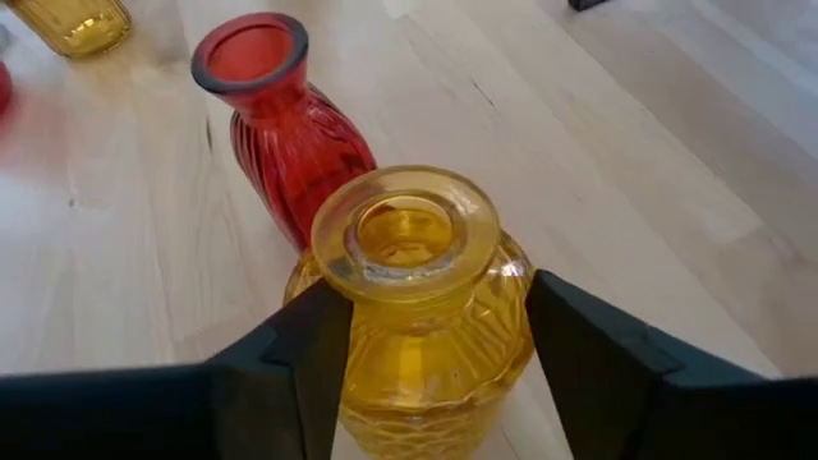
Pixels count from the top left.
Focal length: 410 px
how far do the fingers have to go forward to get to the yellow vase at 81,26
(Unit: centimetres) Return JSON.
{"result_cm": 23.4}
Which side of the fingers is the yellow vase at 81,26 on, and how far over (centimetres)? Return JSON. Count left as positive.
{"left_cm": 24.8}
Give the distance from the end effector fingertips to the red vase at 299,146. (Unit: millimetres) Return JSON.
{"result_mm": 77}
